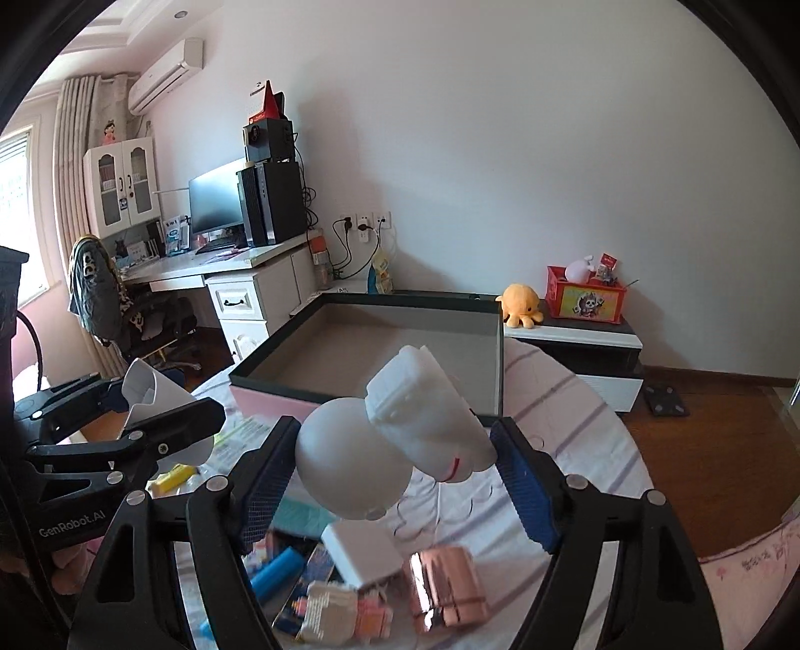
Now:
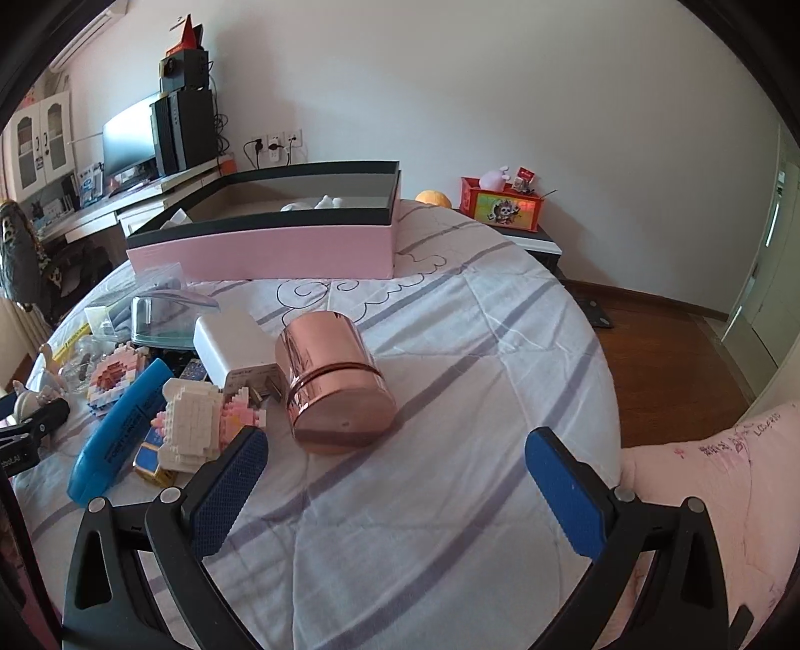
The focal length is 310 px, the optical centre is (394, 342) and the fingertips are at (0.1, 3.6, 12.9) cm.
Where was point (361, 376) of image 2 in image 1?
[473, 609]
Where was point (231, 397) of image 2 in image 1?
[363, 595]
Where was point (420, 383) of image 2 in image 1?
[511, 583]
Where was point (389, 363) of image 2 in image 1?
[488, 566]
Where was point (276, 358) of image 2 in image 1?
[402, 568]
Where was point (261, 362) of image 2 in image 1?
[388, 570]
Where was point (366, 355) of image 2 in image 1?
[477, 586]
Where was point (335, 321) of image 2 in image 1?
[456, 559]
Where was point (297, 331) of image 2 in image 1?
[428, 566]
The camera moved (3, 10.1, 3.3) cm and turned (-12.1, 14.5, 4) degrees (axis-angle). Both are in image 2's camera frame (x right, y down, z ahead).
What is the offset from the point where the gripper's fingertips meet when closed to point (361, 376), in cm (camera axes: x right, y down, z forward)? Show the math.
Match in image 1: (473, 609)
Lens distortion: too large to triangulate
Depth by eye ≈ 12.0 cm
Right of the camera = (x - centre x) · depth / focal length = (361 - 394) · 12.0 / 310 = -1.3 cm
Down from the camera = (y - centre y) · depth / focal length = (376 - 342) · 12.0 / 310 = 1.3 cm
Offset = (right, down, depth) - fingertips = (-1.3, 1.3, 12.0) - (0.1, 3.6, 12.9) = (-1.4, -2.3, -0.9) cm
Between the fingers? no
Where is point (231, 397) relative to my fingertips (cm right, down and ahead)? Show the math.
Match in image 1: (363, 595)
Lens distortion: too large to triangulate
Depth by eye ≈ 13.6 cm
Right of the camera ≈ -8.0 cm
Down from the camera ≈ 2.7 cm
Offset = (right, down, depth) - fingertips = (-8.0, 2.7, 13.6) - (0.1, 3.6, 12.9) = (-8.1, -0.9, 0.7) cm
Between the fingers? no
